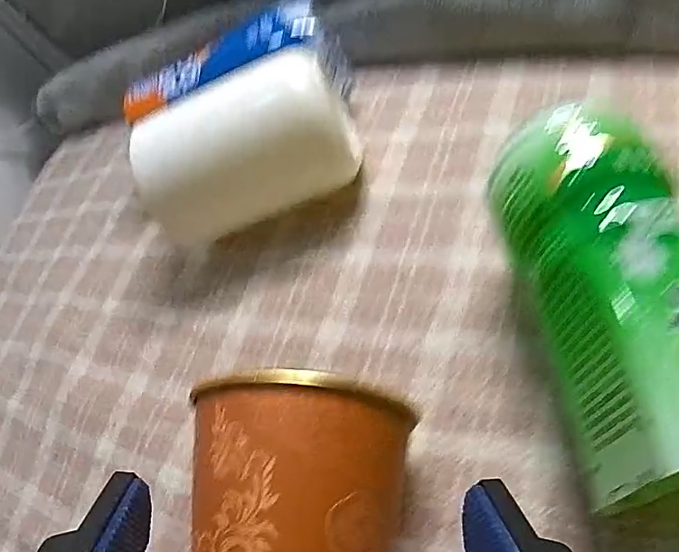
Operator: What's the distance to the point at x=150, y=162 from the camera position (cm)? Just the number.
Robot: 24.0
Operator: Roughly how far is the point at x=541, y=525 from the point at x=150, y=162 in the actual scene (cm)? Just the number.
Robot: 21.5
Operator: the camera and the point at x=541, y=525 less than 9 centimeters apart? (yes/no)
Robot: No.
Operator: Which is nearer to the camera, would you say: the point at x=483, y=341 or the point at x=175, y=134?
Robot: point at x=483, y=341
Operator: How far away from the viewer does the point at x=592, y=71 sit (cm)? Just the number.
Robot: 25.4
Operator: What's the distance from my viewpoint to the point at x=676, y=460 (cm)? Just the number.
Robot: 10.1
